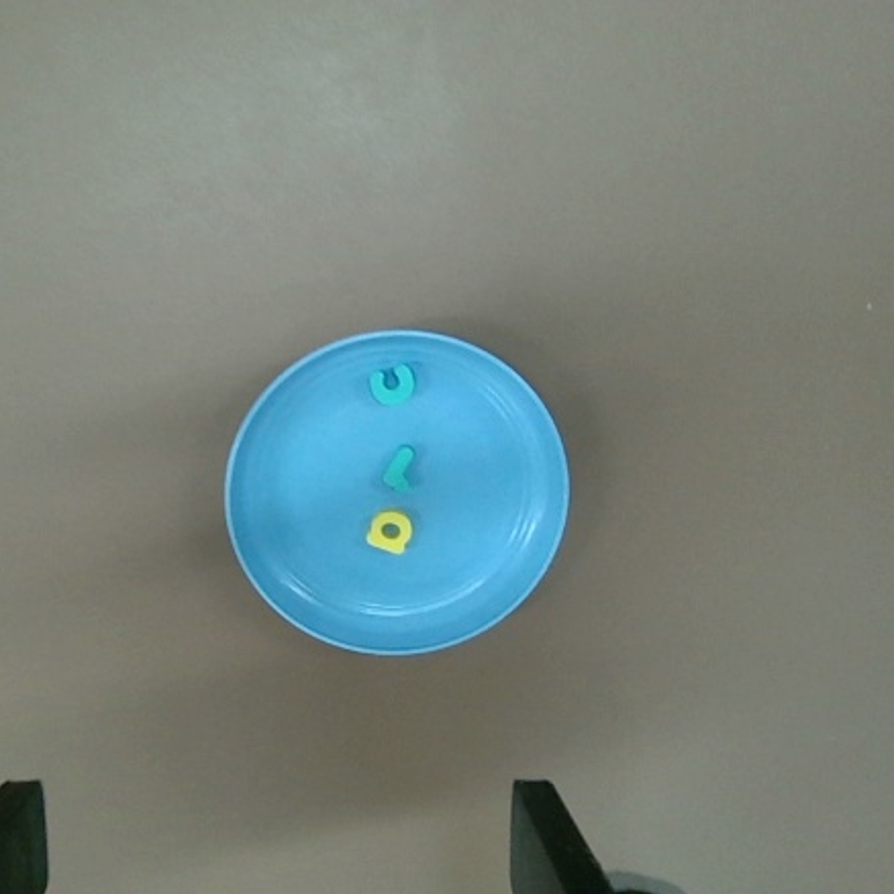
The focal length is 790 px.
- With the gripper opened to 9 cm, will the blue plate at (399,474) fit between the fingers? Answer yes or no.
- No.
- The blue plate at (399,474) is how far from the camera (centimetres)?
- Estimated at 46.5 cm.
